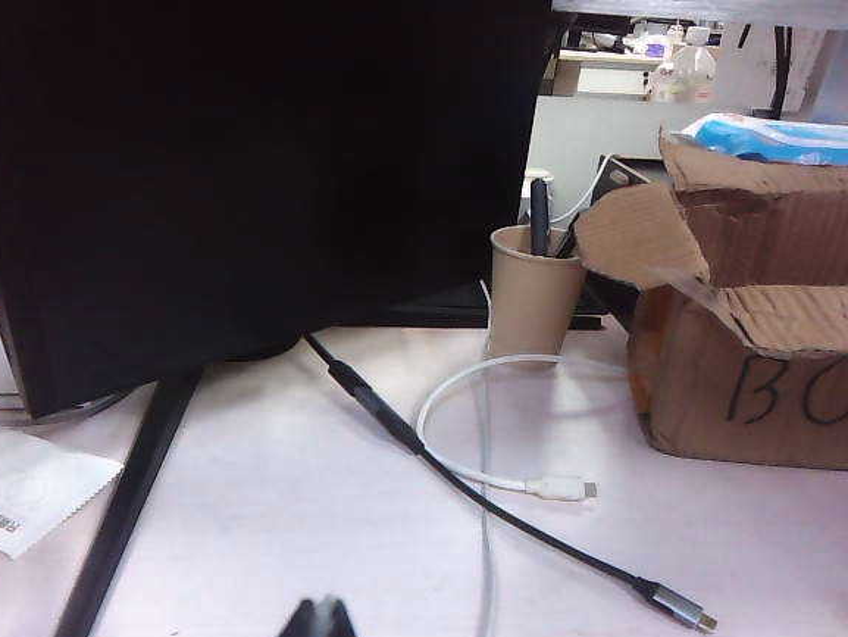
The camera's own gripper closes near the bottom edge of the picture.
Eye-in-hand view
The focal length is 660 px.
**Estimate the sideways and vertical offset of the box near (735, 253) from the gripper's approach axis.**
Right by 22.7 cm, down by 7.2 cm.

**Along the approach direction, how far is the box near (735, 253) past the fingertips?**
Roughly 34.4 cm.

